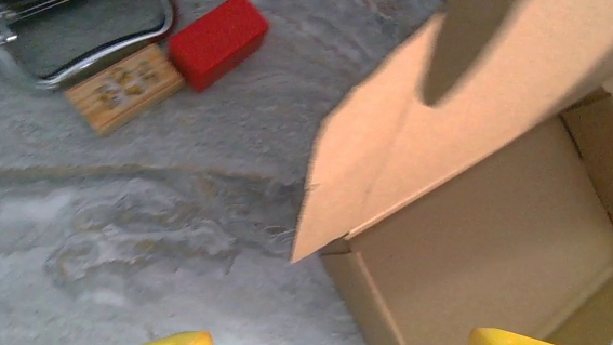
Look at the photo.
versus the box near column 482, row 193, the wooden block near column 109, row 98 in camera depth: closer
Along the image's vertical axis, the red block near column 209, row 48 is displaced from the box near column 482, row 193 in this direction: up.
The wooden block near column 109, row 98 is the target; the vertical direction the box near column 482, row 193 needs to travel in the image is up.
